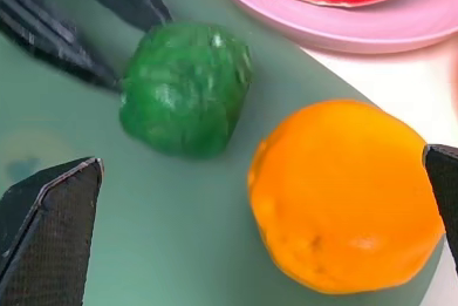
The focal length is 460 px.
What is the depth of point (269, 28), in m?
0.274
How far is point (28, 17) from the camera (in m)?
0.194
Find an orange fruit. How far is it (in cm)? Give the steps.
Pixel: (344, 204)
Edges: (322, 102), (363, 291)
Size in the image = √((363 − 322)² + (291 − 102)²) = 193 px
Real size ≈ 7.0 cm
Distance = focal length × real size ÷ size in the image = 460 × 7.0 ÷ 193 = 16.7 cm
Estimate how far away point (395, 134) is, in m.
0.169
